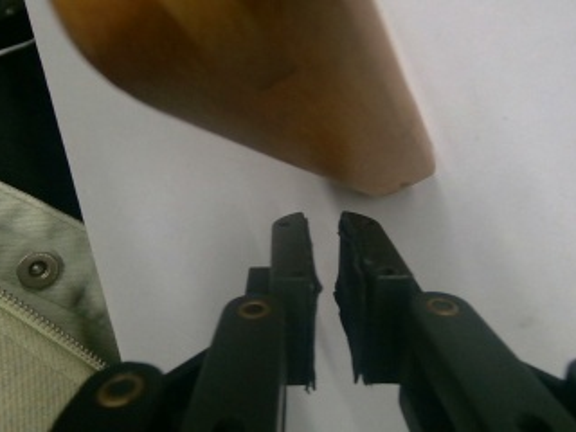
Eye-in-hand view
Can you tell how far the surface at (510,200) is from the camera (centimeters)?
I'd estimate 14.1 centimeters.
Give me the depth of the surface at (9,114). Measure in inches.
Its depth is about 7.7 inches.
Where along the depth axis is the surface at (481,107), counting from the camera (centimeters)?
That's 14.7 centimeters.
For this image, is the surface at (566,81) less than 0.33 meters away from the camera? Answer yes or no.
Yes
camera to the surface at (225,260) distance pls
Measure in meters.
It's 0.135 meters away.
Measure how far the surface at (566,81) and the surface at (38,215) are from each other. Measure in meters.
About 0.235 meters apart.
